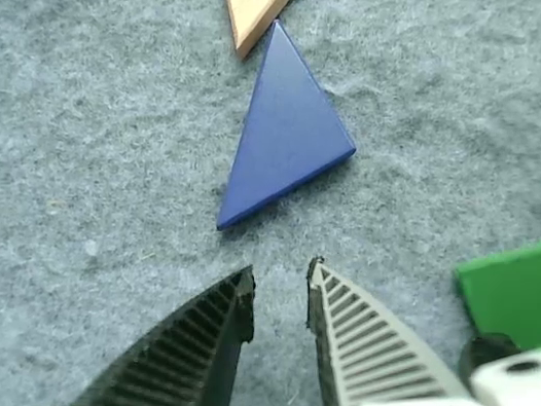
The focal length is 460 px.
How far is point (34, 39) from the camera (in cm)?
15.6
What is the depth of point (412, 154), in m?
0.142
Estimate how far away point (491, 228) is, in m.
0.138
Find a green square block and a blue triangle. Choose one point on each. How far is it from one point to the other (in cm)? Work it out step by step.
Green square block: pixel (537, 294), depth: about 11.6 cm
Blue triangle: pixel (295, 138), depth: about 13.6 cm
Offset across the image: about 7.2 cm
Depth offset = 13.6 - 11.6 = 2.0 cm
Straight-line distance = sqrt(offset across the image^2 + depth offset^2) = sqrt(7.2^2 + 2.0^2) = 7.5 cm
